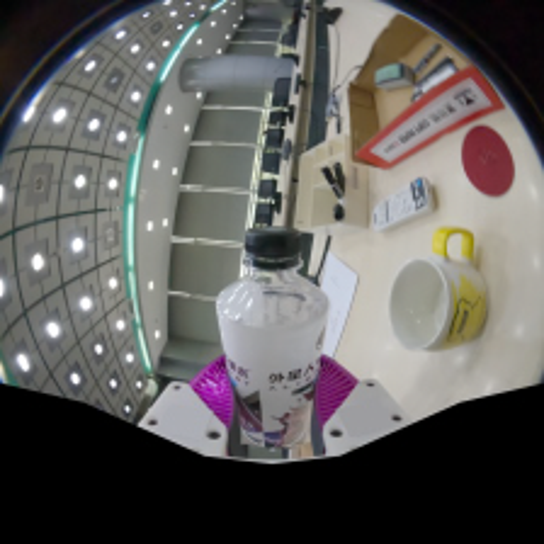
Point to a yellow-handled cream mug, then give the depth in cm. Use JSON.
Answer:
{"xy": [433, 297], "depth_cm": 17.4}

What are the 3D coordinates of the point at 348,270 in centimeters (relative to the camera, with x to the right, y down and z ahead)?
(17.2, 0.0, 46.5)

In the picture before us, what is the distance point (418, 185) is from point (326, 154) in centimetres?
30.8

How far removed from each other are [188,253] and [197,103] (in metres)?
4.340

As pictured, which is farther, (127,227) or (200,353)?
(200,353)

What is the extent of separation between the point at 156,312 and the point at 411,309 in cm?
509.1

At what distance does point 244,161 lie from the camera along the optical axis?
4999mm

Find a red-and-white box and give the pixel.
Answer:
(433, 115)

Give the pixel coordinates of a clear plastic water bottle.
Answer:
(273,329)

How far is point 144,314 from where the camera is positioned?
11.986 feet

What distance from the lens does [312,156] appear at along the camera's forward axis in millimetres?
496

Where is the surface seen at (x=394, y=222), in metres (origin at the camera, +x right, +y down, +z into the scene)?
(0.178, -0.071, 0.269)

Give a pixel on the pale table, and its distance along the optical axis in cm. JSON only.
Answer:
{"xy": [365, 256], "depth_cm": 39.6}

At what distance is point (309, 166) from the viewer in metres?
0.508

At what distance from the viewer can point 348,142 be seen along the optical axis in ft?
1.226

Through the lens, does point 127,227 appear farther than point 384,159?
Yes

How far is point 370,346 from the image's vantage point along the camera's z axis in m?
0.337

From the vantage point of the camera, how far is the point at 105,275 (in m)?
2.298

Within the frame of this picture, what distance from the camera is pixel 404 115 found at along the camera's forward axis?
160mm

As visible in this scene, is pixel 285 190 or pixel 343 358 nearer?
pixel 343 358

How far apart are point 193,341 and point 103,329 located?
10.291 ft
